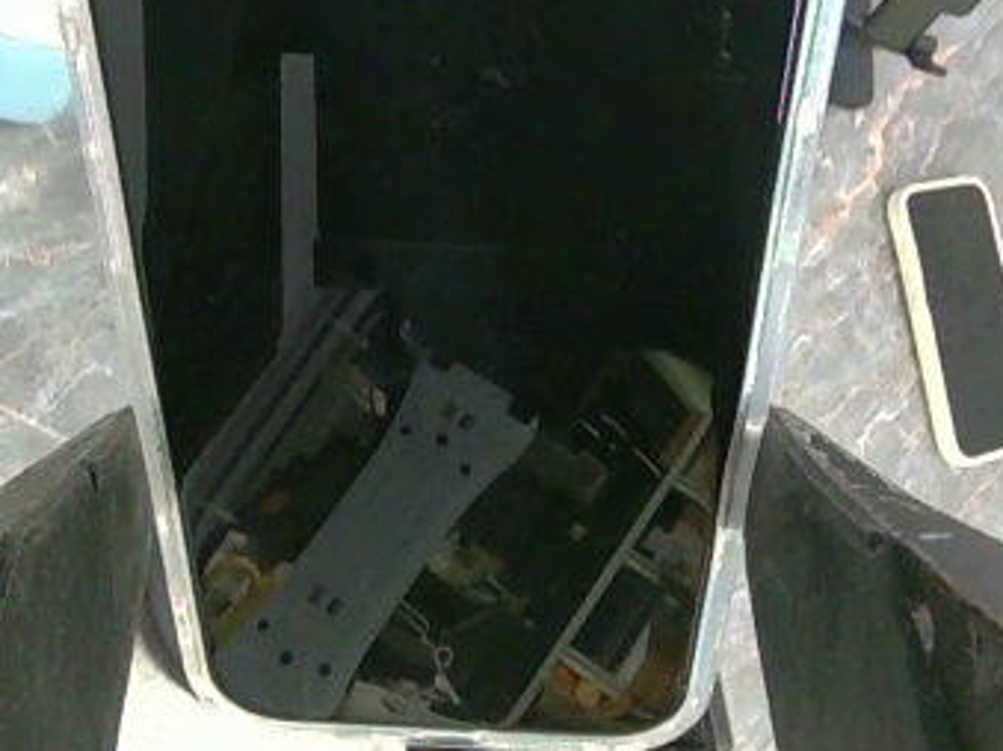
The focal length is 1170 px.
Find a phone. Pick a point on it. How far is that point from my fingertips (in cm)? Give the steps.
Where the fingertips would meet: pixel (454, 439), depth ≈ 14.9 cm
Phone: pixel (960, 297), depth ≈ 62.8 cm
Ahead = object depth − fingertip depth = 62.8 − 14.9 = 47.9 cm
Right of the fingertips ≈ 26.9 cm
Down from the fingertips ≈ -1.7 cm
Total distance = √(ahead² + right² + down²) = √(47.9² + 26.9² + (-1.7)²) = 55.0 cm
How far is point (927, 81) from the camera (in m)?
0.652
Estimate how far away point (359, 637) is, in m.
0.157
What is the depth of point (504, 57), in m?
0.115
